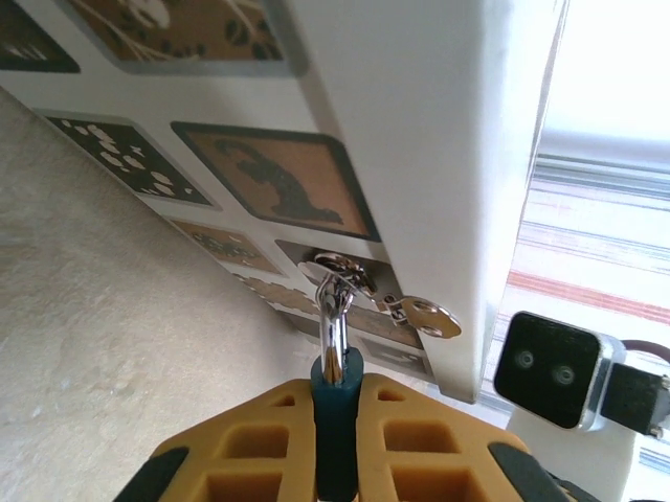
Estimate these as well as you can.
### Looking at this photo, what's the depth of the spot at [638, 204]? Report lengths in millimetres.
739

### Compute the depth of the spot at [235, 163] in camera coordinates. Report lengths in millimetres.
69

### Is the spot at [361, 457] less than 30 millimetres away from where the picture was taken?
no

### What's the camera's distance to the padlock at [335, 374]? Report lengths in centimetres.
8.2

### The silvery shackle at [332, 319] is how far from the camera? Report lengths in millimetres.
86

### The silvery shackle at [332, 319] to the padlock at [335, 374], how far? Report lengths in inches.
0.4

